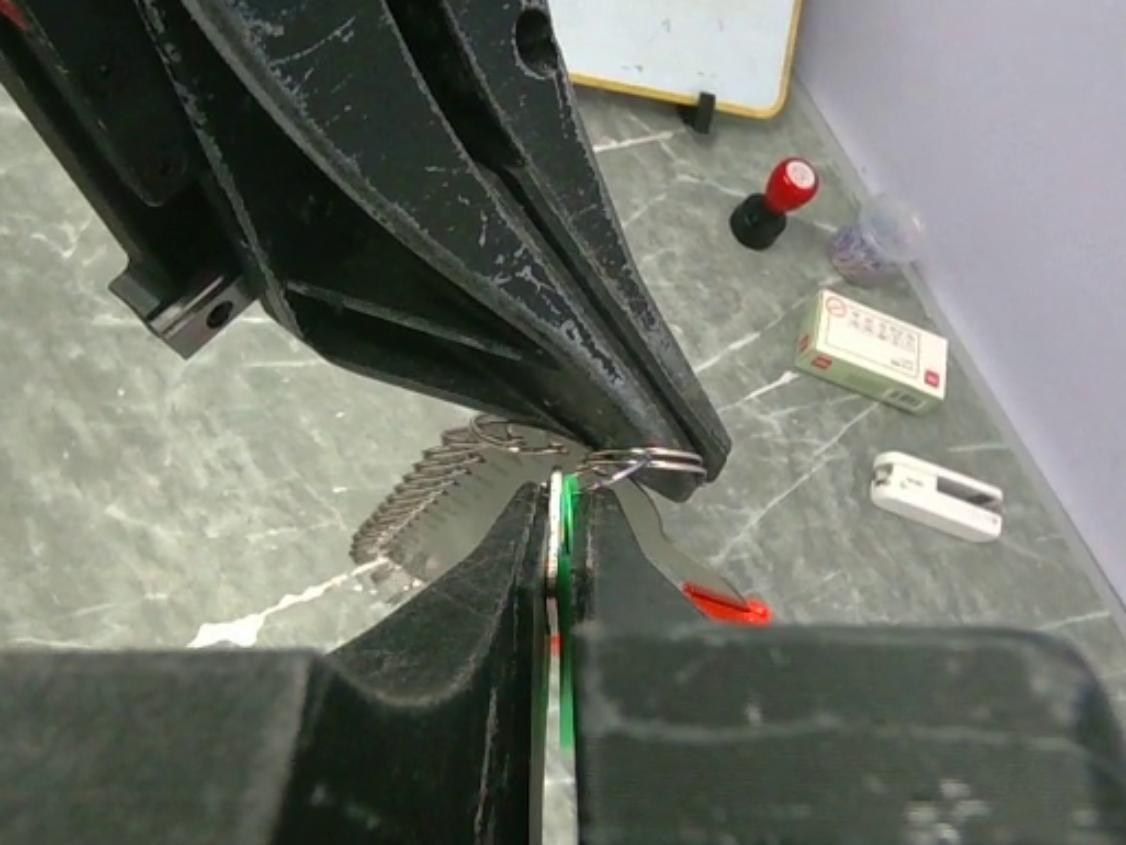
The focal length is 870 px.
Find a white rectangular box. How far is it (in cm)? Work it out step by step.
Location: (857, 347)
Opposite edges: (804, 325), (944, 382)
Apparent size = sqrt((944 - 804)^2 + (382 - 325)^2) = 151 px
True size: about 11.7 cm
Distance from the camera = focal length * true size / apparent size = 870 * 11.7 / 151 = 67.4 cm
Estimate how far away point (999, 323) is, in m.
0.708
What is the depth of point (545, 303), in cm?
13.0
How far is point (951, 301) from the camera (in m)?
0.740
